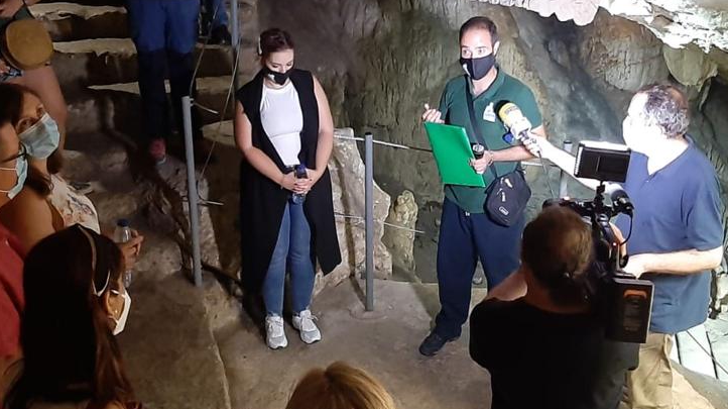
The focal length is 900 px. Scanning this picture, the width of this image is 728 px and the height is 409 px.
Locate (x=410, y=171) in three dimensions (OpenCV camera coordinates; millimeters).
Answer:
(515, -366, 9919)

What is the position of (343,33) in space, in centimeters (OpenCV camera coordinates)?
(-21, -175, 925)

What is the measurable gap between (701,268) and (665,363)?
58 cm

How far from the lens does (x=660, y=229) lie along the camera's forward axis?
360 cm

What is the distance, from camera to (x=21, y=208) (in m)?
2.84

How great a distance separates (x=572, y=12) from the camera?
4588 millimetres

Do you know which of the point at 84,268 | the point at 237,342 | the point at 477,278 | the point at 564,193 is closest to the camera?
the point at 84,268

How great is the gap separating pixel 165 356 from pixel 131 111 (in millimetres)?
2167

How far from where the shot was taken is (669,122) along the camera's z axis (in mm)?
3460

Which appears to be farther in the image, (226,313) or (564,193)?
(226,313)

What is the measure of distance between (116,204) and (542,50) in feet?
19.5

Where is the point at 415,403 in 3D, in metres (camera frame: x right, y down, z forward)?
(0.26, 1.00, 4.53)

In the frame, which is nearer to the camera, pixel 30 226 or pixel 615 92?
pixel 30 226

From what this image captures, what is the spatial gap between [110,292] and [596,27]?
26.6 feet

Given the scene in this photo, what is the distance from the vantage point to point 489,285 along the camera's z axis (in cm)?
486

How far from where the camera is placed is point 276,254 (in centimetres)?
477

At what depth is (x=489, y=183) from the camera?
4.53 metres

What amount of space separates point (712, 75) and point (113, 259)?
26.3 feet

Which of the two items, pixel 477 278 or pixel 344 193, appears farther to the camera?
pixel 477 278

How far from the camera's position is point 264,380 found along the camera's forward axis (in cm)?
471

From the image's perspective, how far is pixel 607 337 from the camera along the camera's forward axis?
2.47m

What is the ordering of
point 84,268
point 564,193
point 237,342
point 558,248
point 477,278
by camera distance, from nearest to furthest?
1. point 84,268
2. point 558,248
3. point 564,193
4. point 237,342
5. point 477,278

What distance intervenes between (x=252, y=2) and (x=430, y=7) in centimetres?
278
